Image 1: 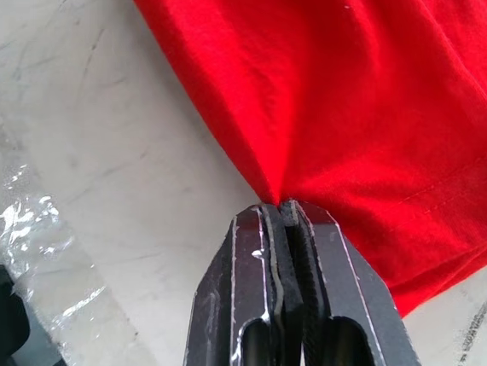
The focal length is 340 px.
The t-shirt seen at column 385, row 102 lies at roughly 100 millimeters from the camera.
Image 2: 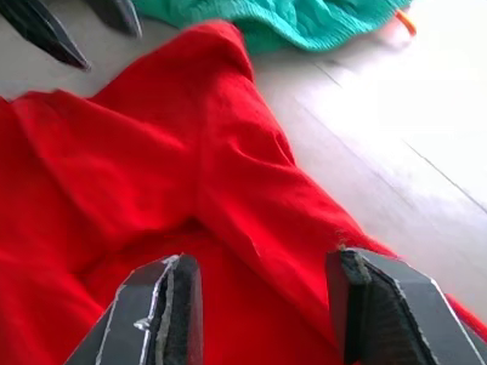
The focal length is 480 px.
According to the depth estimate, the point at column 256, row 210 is 223 millimeters from the camera.
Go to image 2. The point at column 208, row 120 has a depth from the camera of 247 millimeters.
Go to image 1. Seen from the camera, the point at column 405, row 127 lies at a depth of 101 millimeters.
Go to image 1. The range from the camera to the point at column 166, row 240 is 112 millimeters.
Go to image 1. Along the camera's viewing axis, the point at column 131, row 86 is 111 millimeters out.
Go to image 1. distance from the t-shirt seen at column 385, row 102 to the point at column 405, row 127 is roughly 10 millimeters
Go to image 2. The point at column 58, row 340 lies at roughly 169 millimeters from the camera.
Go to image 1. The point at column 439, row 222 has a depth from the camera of 99 millimeters.
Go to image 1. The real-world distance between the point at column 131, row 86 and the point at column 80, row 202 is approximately 42 millimeters.
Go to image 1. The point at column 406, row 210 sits 98 millimeters from the camera.
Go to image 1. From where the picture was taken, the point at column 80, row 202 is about 110 millimeters away.
